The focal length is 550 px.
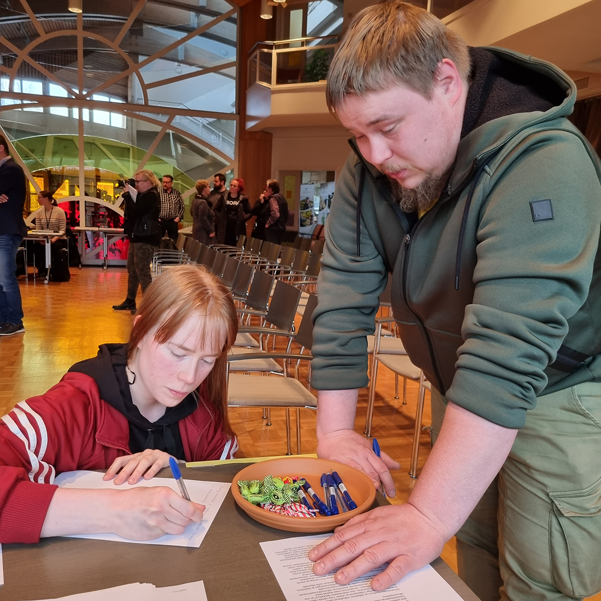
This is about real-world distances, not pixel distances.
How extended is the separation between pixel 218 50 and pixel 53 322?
29.5 feet

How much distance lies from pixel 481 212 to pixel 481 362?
0.27 meters

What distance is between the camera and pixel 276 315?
348 cm

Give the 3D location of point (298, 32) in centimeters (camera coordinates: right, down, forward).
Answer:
(-3, -534, 1101)

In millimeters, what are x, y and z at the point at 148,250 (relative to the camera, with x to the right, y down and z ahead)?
(-1774, -589, 6477)

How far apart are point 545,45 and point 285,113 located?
226 inches

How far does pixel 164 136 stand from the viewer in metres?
12.3

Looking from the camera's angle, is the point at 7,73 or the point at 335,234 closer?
the point at 335,234

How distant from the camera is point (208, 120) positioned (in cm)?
1250

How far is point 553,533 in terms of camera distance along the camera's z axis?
973mm

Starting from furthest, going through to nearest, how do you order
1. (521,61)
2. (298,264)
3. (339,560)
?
(298,264) → (521,61) → (339,560)

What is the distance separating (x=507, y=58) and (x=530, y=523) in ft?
2.80

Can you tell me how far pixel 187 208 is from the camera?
12539 mm

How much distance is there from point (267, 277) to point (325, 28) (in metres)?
7.53

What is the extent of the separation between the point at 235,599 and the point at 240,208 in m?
8.62

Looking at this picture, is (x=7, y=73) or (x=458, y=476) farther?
(x=7, y=73)

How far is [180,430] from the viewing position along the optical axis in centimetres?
143

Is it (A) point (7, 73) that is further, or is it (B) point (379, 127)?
(A) point (7, 73)

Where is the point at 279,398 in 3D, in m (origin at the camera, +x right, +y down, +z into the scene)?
(-0.10, 0.44, 2.49)

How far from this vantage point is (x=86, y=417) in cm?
123

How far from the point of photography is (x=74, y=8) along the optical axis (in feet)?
32.4

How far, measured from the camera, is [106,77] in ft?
38.1

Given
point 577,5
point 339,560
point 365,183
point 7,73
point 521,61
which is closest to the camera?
point 339,560
